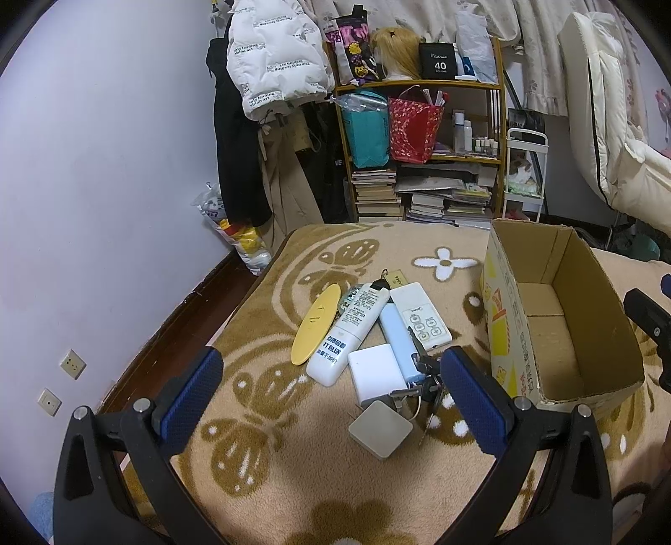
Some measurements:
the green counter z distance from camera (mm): Not in frame
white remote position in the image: <348, 335>
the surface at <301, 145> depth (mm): 1005
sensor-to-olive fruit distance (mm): Not visible
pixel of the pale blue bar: <400, 339>
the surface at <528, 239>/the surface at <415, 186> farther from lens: surface at <415, 186>
